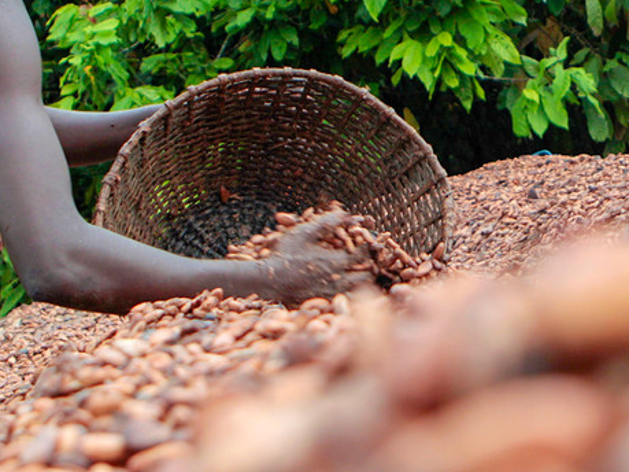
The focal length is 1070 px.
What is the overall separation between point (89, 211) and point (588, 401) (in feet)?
10.2

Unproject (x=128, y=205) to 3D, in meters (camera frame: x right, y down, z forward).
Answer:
(-0.29, -0.05, 1.73)

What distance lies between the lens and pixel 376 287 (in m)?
1.21

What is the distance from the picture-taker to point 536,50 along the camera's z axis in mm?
3479

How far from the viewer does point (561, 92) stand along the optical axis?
2.82 metres

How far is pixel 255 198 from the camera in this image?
211 centimetres

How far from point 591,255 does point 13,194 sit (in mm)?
1218

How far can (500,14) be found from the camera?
9.35 ft

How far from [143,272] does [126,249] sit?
0.04 meters

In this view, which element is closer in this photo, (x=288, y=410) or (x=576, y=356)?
(x=576, y=356)

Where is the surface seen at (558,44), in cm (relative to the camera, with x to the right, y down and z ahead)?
(77, -60, 327)

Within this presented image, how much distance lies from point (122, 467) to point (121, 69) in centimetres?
240

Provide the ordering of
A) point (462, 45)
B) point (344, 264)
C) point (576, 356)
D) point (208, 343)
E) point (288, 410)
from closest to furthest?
1. point (576, 356)
2. point (288, 410)
3. point (208, 343)
4. point (344, 264)
5. point (462, 45)

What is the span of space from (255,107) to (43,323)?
39.7 inches

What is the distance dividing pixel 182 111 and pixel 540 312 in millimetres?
1559

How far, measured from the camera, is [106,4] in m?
2.94

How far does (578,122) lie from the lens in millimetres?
3677

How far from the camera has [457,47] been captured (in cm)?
274

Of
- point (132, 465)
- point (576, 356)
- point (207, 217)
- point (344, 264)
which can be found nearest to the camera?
point (576, 356)

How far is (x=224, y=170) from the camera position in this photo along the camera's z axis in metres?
2.07

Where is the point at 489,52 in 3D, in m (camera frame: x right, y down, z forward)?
(0.48, -0.50, 2.85)

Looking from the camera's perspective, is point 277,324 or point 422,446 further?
point 277,324
